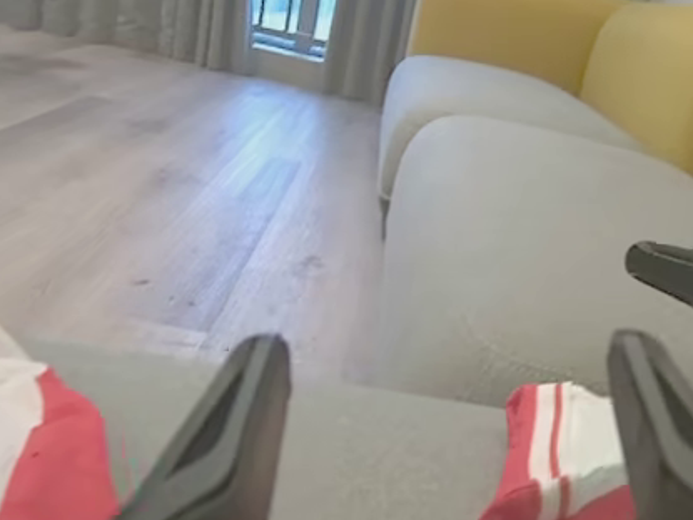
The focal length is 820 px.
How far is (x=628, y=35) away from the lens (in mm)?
2298

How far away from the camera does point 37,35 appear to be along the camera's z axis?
3593 mm

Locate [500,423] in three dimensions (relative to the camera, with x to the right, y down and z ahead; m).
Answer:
(0.082, 0.087, 0.424)

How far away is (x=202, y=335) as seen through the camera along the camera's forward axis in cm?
129.0

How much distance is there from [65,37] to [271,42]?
864 millimetres

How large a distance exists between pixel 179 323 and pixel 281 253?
410 mm

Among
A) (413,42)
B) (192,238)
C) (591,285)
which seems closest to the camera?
(591,285)

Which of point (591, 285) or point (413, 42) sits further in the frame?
point (413, 42)

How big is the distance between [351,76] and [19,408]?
347.4cm

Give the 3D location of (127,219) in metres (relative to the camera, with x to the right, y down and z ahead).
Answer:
(-0.433, -0.079, 1.709)

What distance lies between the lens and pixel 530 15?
8.811 ft

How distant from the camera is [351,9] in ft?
11.793

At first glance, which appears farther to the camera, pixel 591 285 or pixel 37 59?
pixel 37 59

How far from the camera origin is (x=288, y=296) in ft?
4.907

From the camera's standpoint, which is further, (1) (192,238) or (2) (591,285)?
(1) (192,238)

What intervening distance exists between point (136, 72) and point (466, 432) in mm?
3010

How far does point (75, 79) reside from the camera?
290.5 cm

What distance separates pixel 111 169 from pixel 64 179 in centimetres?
13.9

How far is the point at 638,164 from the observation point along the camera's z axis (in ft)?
4.619

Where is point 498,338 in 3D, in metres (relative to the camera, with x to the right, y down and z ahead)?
(0.123, 0.064, 0.649)

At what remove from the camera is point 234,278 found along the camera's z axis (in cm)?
152.3

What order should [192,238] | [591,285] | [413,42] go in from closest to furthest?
[591,285], [192,238], [413,42]

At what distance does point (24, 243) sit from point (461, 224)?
0.916 metres
